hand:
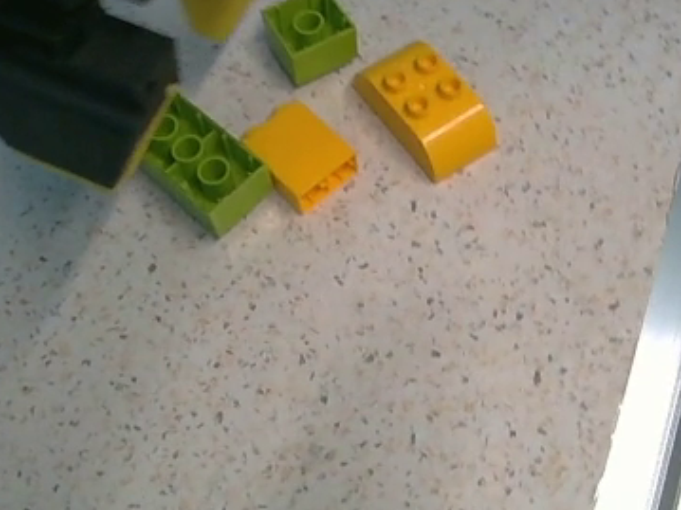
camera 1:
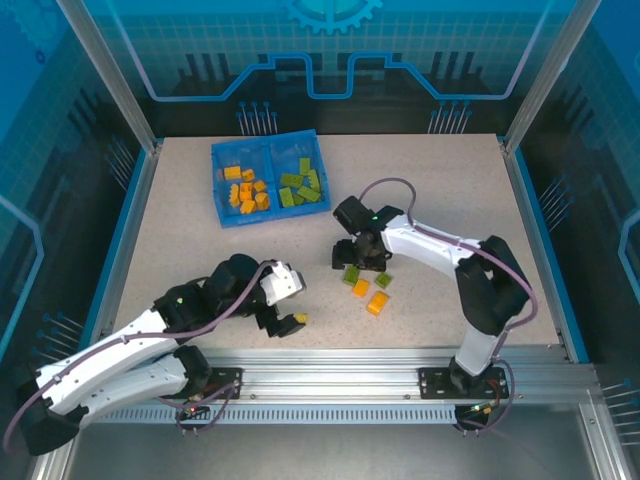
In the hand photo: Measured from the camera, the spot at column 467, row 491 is 25 cm away.
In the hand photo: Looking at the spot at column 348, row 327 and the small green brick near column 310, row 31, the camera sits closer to the spot at column 348, row 327.
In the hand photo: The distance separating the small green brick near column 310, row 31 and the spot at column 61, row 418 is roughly 20 cm.
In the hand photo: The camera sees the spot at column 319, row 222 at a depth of 31 cm.
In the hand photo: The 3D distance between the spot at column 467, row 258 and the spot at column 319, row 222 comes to 6 cm.
